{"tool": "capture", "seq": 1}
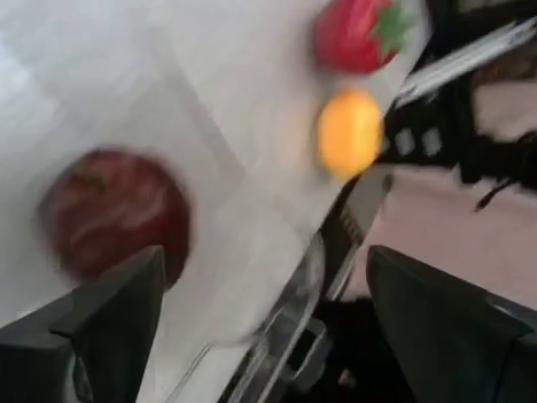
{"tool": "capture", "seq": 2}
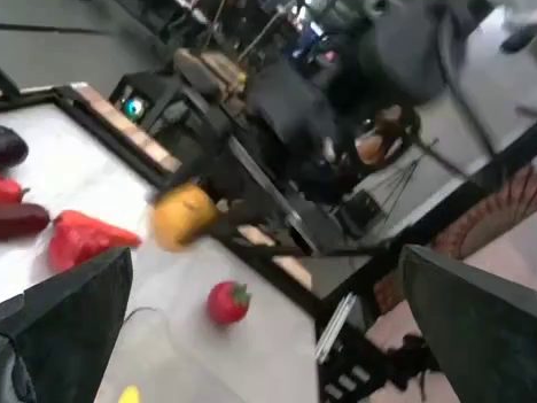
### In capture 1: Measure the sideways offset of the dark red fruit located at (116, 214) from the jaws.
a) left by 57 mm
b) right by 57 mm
a

